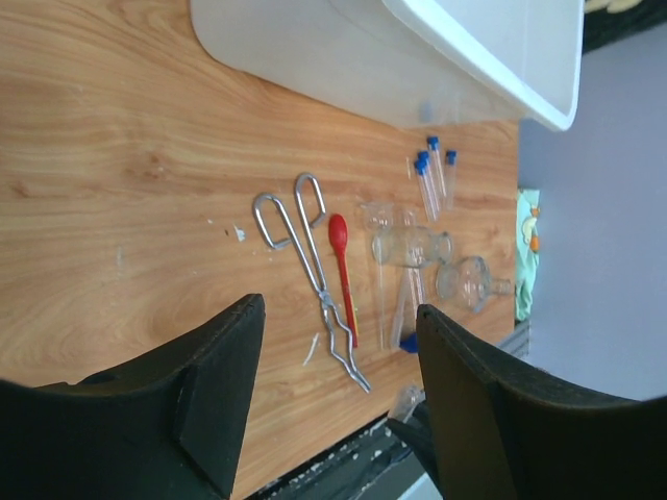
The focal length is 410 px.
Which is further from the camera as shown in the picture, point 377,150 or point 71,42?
point 377,150

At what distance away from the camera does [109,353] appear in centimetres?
26.0

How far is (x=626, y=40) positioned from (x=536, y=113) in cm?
58.4

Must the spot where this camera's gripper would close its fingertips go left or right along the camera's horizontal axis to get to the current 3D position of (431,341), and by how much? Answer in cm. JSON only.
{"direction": "right", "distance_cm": 2.7}

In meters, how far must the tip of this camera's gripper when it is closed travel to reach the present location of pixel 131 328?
0.19

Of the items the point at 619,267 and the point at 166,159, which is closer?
the point at 166,159

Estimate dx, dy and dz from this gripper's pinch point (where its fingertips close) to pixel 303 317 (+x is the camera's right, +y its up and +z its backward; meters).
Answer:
(-0.033, -0.041, -0.235)

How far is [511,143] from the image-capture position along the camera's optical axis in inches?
29.32

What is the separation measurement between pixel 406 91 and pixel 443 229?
0.917 feet

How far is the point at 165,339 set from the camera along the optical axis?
28.6cm

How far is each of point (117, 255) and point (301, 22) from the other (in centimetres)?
18.3

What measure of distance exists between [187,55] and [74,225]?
0.462 feet

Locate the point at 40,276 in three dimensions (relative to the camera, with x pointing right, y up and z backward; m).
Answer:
(-0.172, -0.013, -0.230)

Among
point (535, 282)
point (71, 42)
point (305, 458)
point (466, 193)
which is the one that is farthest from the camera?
point (535, 282)

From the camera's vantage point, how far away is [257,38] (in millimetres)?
261

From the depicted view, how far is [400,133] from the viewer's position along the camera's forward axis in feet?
1.59

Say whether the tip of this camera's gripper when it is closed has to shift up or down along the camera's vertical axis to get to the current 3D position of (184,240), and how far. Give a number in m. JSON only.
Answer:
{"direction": "up", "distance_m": 0.028}

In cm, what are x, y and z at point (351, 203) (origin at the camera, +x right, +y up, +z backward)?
(1.2, 5.2, -42.5)

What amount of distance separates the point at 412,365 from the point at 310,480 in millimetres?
195

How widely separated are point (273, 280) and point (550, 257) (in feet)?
2.26

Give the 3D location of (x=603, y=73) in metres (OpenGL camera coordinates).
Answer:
(0.480, 0.328, -0.732)

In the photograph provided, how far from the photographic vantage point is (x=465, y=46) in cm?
21.6

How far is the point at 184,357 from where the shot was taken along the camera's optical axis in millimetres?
86

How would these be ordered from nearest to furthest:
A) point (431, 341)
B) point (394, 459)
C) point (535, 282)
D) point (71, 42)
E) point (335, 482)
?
point (431, 341)
point (71, 42)
point (335, 482)
point (394, 459)
point (535, 282)

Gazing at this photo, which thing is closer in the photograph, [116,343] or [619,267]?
[116,343]

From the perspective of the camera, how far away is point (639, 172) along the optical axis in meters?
0.72

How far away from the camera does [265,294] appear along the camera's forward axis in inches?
13.76
